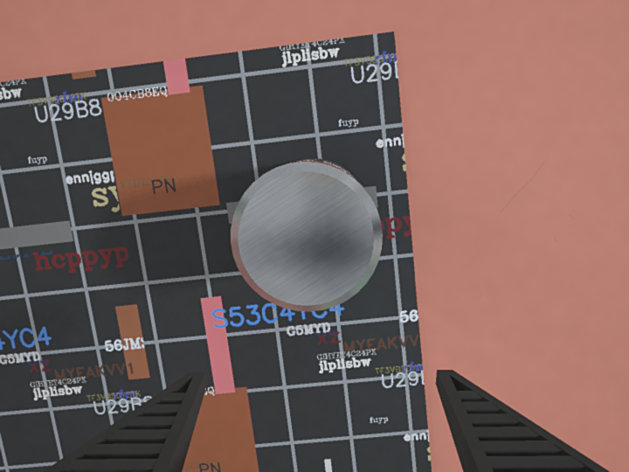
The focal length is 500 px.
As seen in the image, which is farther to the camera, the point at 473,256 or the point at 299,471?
the point at 299,471

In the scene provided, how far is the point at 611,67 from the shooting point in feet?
1.029

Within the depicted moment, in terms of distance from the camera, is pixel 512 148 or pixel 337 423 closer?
pixel 512 148

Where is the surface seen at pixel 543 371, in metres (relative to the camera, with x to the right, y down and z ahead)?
(0.160, 0.095, 0.348)

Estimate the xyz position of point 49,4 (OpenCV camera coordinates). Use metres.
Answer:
(-0.170, -0.148, 0.318)

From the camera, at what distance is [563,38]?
0.312 m

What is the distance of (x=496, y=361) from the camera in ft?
1.142

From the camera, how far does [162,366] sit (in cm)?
35.4

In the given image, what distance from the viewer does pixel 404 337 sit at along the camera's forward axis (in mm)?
345

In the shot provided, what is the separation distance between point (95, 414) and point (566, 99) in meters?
0.389

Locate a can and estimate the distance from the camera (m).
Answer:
(307, 235), 0.212 m

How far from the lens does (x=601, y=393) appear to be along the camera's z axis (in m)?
0.349

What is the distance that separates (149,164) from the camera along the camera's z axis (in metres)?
0.331

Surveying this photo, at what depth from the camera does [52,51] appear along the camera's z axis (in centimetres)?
32.3

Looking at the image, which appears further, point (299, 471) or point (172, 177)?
point (299, 471)

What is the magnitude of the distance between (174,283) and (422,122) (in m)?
0.199

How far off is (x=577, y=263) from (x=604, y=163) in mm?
68

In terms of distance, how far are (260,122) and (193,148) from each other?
0.156 ft
